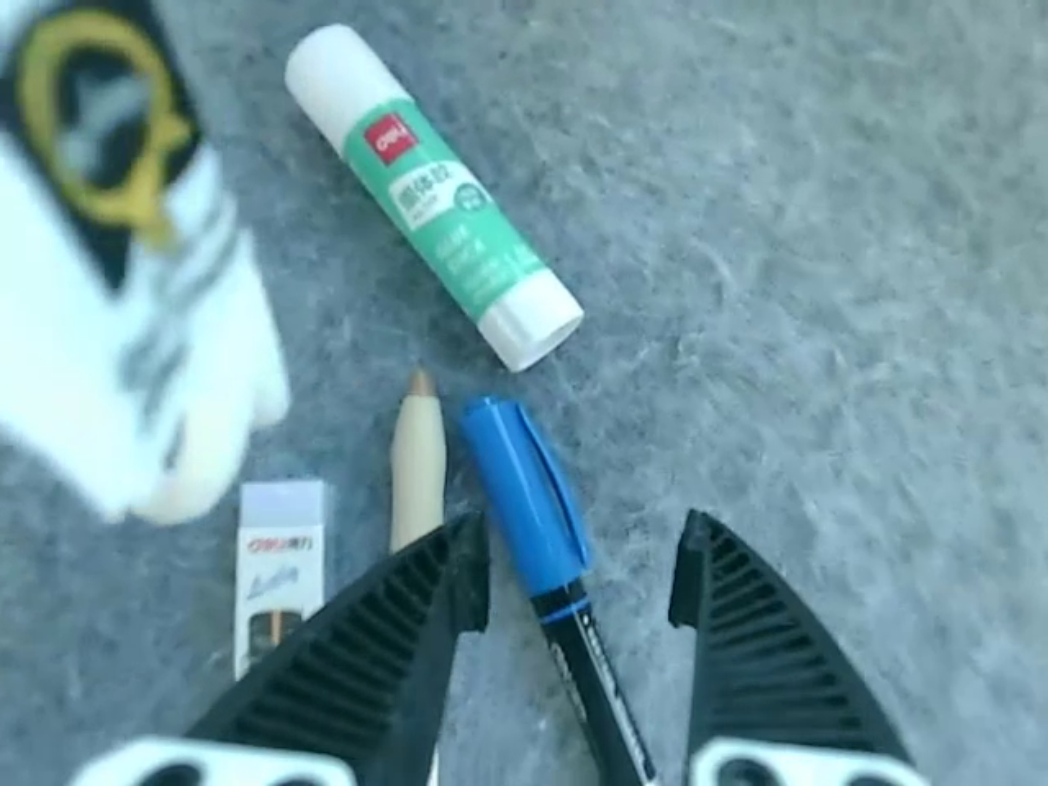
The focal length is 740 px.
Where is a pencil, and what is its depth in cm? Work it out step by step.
Pixel: (418, 460)
Endpoints: (392, 460), (446, 460)
Span in pixels = 446 - 392 = 54 px
True span ≈ 1.1 cm
Distance from the camera = focal length · true span / span in pixels = 740 · 1.1 / 54 = 15.1 cm
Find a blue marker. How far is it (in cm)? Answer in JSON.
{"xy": [533, 493], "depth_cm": 15.4}
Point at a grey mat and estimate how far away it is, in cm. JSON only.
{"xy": [819, 246], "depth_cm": 18.1}
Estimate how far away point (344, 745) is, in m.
0.079
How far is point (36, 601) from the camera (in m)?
0.146
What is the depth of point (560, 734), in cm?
15.2
